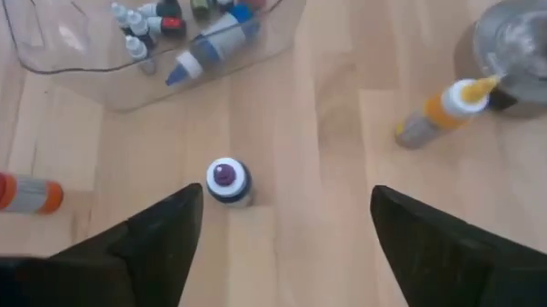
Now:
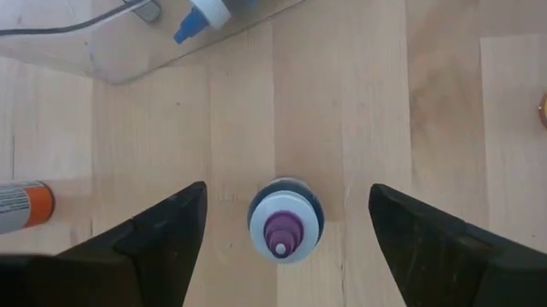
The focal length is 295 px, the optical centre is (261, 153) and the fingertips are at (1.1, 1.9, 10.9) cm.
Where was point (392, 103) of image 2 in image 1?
[307, 129]
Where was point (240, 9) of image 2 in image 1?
[209, 67]
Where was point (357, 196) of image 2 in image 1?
[285, 190]
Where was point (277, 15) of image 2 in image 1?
[233, 73]
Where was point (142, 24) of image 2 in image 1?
[142, 75]
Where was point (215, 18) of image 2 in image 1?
[193, 71]
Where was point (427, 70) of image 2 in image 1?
[328, 108]
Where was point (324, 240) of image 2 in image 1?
[262, 219]
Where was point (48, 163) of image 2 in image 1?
[61, 166]
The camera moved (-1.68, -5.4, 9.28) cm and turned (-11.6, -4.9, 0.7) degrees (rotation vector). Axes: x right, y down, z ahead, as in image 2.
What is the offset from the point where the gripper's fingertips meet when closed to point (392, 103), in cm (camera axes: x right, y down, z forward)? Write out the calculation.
Same point in image 1: (307, 129)
Lens distortion: small
With the camera's turn undone = (307, 129) rotated by (11.6, 4.9, -0.7) degrees = (335, 65)
Shift in x = 335 - 392 = -57 px
Pixels from centre = 335 - 261 = 74 px
Depth = (focal length · move right - pixels from centre · move ahead) / shift = (295 · (-1.68) - 74 · 9.28) / (-57) = (-495.6 - 686.72) / (-57) = -1182.32 / (-57) = 20.7 cm
Right of the camera = (x - centre x) · depth / focal length = (392 - 261) · 20.7 / 295 = 9.2 cm
Down from the camera = (y - centre y) · depth / focal length = (103 - 153) · 20.7 / 295 = -3.5 cm
Offset = (right, down, depth) - fingertips = (9.2, -3.5, 20.7) - (1.1, 1.9, 10.9) = (8.1, -5.4, 9.8) cm
Between the fingers? no
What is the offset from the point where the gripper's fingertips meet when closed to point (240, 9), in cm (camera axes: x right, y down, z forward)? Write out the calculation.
Same point in image 1: (209, 67)
Lens distortion: small
With the camera's turn undone = (209, 67) rotated by (11.6, 4.9, -0.7) degrees = (230, -1)
Shift in x = 230 - 240 = -10 px
Pixels from centre = 230 - 261 = -31 px
Depth = (focal length · move right - pixels from centre · move ahead) / shift = (295 · (-1.68) - (-31) · 9.28) / (-10) = (-495.6 - (-287.68)) / (-10) = -207.92 / (-10) = 20.8 cm
Right of the camera = (x - centre x) · depth / focal length = (240 - 261) · 20.8 / 295 = -1.5 cm
Down from the camera = (y - centre y) · depth / focal length = (9 - 153) · 20.8 / 295 = -10.2 cm
Offset = (right, down, depth) - fingertips = (-1.5, -10.2, 20.8) - (1.1, 1.9, 10.9) = (-2.6, -12.1, 9.9) cm
Between the fingers? no
